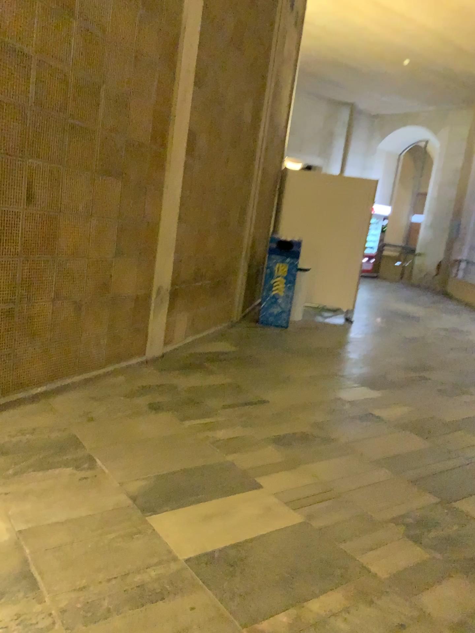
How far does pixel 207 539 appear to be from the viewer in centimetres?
194

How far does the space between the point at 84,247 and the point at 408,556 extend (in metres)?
2.35

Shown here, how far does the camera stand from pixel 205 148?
4316mm

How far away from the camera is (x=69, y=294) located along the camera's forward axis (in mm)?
3125

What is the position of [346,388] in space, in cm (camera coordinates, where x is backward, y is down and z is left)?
(-405, 61, -85)

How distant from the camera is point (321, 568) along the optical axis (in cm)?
186

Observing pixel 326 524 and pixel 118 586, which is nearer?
pixel 118 586

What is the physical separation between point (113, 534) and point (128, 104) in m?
2.51

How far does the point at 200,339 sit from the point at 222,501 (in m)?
2.70

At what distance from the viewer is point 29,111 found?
2.61 metres

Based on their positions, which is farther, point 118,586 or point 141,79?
point 141,79

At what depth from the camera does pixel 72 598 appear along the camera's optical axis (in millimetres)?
1562

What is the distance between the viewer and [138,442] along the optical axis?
2.66m

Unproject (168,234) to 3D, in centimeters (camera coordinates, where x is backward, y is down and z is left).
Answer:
(-391, -56, 51)

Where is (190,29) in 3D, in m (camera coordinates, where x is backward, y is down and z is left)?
(-3.65, -1.95, 0.32)

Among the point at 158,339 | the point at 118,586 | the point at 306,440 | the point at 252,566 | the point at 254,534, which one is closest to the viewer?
the point at 118,586

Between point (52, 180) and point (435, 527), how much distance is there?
2.52m

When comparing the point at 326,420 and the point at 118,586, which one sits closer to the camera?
the point at 118,586

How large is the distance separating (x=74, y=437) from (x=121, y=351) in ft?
3.90

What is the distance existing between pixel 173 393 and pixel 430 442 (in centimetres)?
163

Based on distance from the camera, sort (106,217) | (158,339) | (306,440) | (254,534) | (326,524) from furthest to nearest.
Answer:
(158,339)
(106,217)
(306,440)
(326,524)
(254,534)

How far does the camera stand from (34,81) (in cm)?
261

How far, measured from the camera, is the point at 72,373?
3291 millimetres
